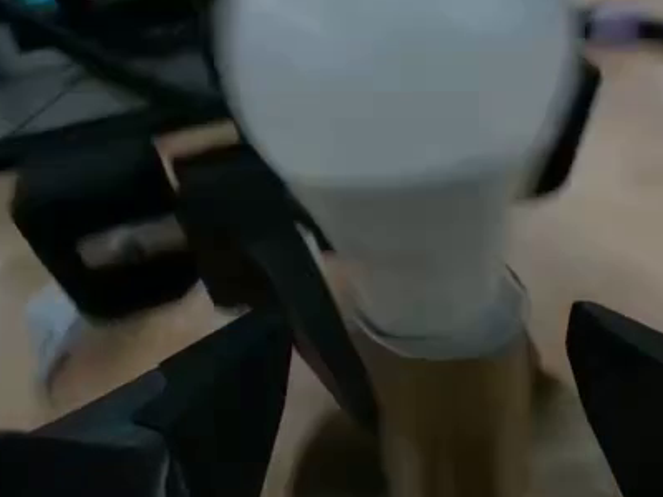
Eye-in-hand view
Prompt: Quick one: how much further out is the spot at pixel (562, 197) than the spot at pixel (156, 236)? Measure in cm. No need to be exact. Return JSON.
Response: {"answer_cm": 13}

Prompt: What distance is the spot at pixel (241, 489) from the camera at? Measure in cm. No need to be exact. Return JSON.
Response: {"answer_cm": 8}

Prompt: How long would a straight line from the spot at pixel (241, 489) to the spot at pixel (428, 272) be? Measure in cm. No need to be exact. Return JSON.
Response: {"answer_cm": 5}

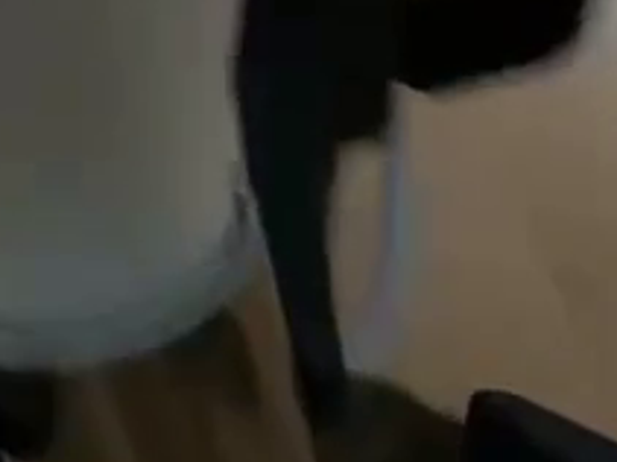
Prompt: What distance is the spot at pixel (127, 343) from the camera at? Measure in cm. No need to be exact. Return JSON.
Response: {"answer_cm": 9}

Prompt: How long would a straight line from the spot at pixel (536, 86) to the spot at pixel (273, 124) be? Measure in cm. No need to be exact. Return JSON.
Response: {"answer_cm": 17}

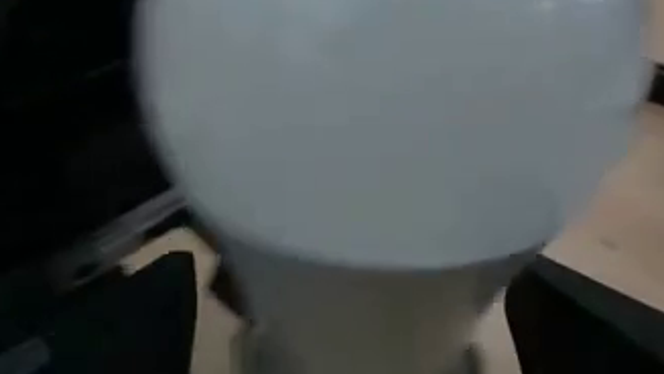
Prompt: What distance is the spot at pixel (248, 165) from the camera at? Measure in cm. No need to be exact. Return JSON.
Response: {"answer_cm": 7}

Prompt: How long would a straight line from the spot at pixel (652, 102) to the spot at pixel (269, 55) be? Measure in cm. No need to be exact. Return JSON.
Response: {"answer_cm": 42}

